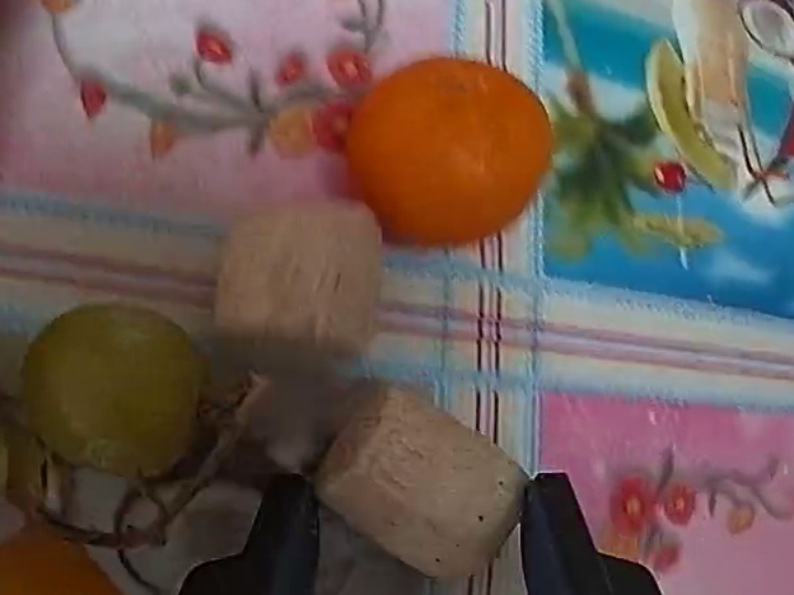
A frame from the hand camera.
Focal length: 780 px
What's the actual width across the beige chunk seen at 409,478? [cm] 3.0
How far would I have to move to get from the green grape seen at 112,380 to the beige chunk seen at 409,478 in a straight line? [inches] 1.8
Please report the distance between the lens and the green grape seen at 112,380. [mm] 105
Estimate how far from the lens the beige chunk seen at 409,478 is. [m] 0.111
